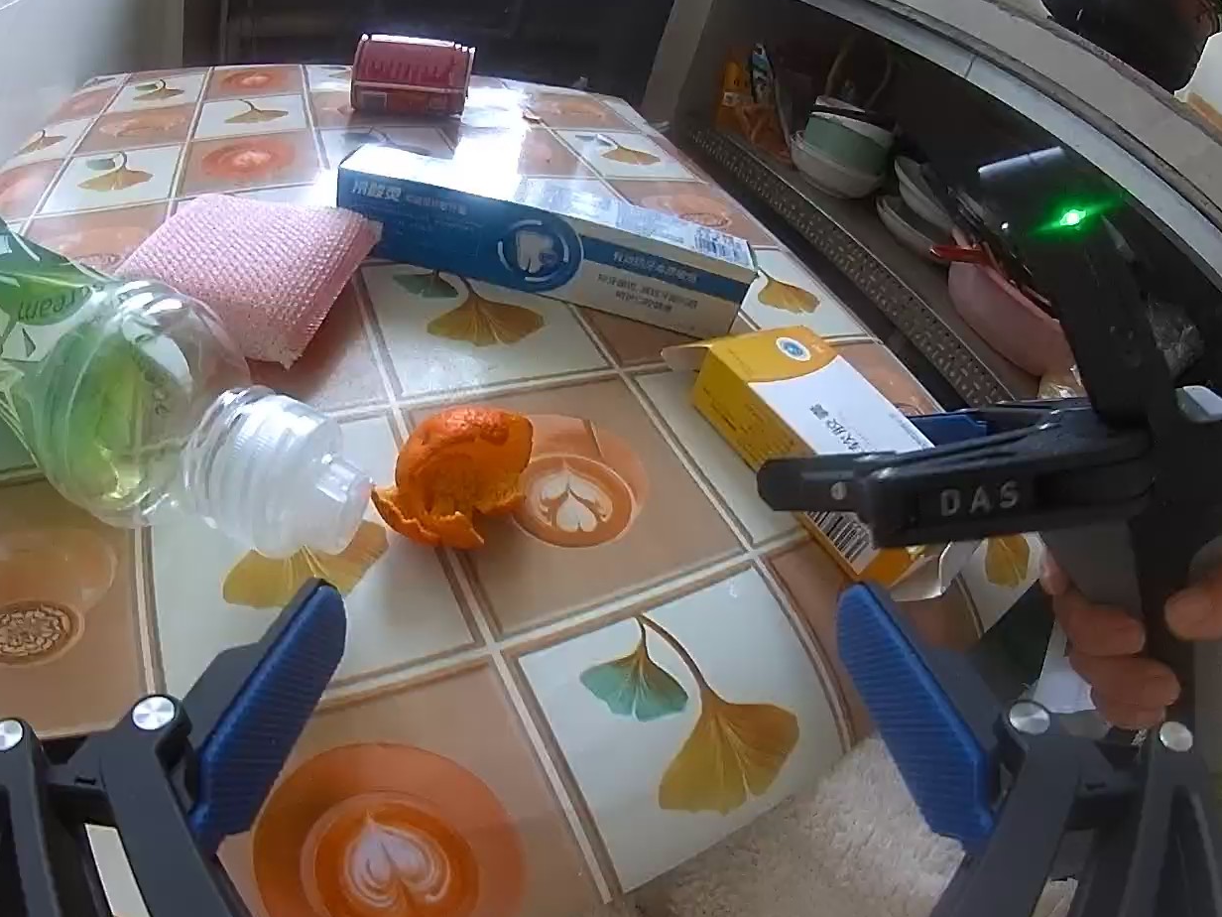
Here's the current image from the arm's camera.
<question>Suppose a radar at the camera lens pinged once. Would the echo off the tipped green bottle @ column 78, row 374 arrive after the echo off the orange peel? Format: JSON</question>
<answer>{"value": "no"}</answer>
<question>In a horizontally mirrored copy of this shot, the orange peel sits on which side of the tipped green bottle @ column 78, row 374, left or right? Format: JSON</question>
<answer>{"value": "left"}</answer>
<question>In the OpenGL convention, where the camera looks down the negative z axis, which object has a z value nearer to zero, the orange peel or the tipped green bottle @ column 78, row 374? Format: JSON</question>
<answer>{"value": "the tipped green bottle"}</answer>
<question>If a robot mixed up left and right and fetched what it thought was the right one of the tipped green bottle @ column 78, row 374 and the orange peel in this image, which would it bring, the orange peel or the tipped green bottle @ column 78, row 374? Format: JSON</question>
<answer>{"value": "the tipped green bottle"}</answer>
